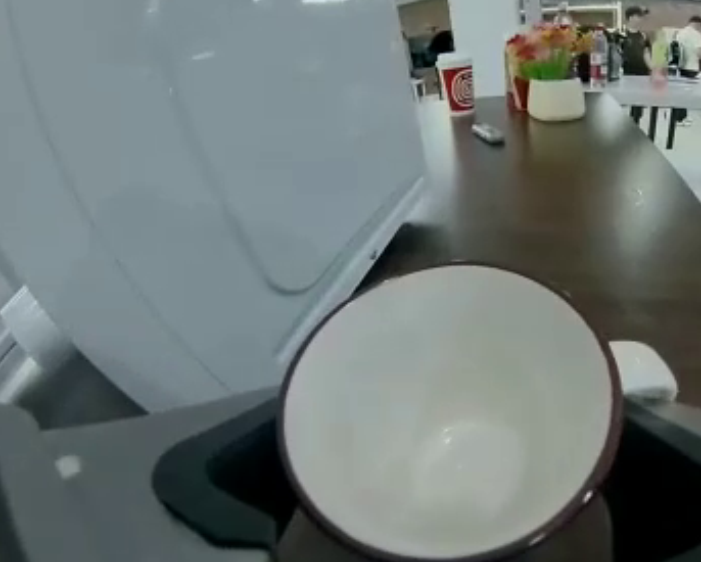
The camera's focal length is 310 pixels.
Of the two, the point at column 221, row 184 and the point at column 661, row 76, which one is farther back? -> point at column 661, row 76
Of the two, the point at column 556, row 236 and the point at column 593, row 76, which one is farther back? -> point at column 593, row 76
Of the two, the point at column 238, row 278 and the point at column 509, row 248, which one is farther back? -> point at column 509, row 248
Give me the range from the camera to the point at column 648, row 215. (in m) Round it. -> 0.17
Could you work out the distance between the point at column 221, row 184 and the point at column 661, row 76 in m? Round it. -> 1.22
